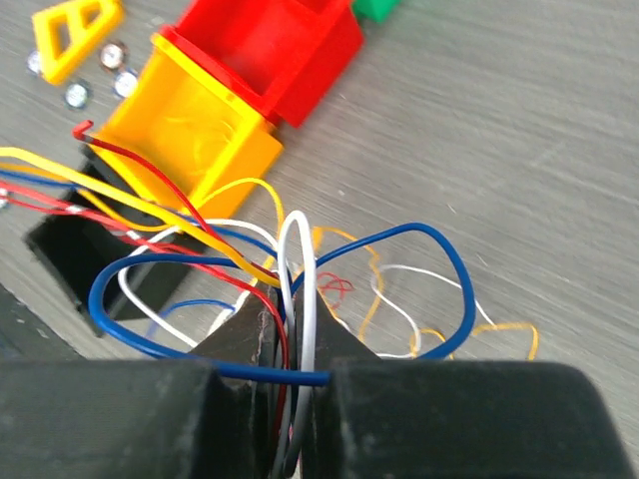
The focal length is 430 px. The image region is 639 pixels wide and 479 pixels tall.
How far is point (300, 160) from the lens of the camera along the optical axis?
0.411 m

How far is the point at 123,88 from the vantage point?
0.489 meters

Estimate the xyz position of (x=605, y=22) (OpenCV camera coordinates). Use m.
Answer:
(0.219, -0.167, 0.342)

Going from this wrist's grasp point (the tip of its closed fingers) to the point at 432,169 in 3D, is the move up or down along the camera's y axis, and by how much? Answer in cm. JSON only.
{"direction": "up", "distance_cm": 7.7}

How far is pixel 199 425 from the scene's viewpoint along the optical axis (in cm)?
3.2

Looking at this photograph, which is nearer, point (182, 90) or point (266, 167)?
point (266, 167)

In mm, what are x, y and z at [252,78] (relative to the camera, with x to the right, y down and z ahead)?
(-69, -164, 435)

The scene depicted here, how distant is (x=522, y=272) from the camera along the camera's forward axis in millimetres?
342

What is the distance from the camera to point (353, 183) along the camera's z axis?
0.392m

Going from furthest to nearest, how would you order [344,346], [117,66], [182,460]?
1. [117,66]
2. [344,346]
3. [182,460]

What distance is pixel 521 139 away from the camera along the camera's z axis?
13.85 inches

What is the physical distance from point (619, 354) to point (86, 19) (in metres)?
0.643

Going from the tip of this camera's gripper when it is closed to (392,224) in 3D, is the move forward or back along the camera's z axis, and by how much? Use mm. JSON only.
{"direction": "forward", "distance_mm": 228}

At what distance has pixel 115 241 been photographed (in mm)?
465

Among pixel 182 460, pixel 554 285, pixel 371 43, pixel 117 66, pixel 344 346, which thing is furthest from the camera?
pixel 117 66

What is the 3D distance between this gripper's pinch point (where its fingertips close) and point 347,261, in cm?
24.0

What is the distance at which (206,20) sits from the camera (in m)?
0.431

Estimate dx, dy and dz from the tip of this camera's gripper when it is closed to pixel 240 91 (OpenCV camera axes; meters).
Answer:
(-0.053, -0.138, 0.198)

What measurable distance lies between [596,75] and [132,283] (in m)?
0.411

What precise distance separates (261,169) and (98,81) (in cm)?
26.5

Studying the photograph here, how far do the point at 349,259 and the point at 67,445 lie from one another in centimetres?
35.9

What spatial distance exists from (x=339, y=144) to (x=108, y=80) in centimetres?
30.7

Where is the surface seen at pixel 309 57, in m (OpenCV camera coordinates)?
(-0.009, -0.141, 0.333)

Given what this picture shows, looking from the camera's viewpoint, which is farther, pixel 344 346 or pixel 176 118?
pixel 176 118

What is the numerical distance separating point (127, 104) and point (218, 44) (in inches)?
4.50

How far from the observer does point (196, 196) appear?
13.95 inches

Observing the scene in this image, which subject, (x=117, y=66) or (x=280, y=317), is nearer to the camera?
(x=280, y=317)
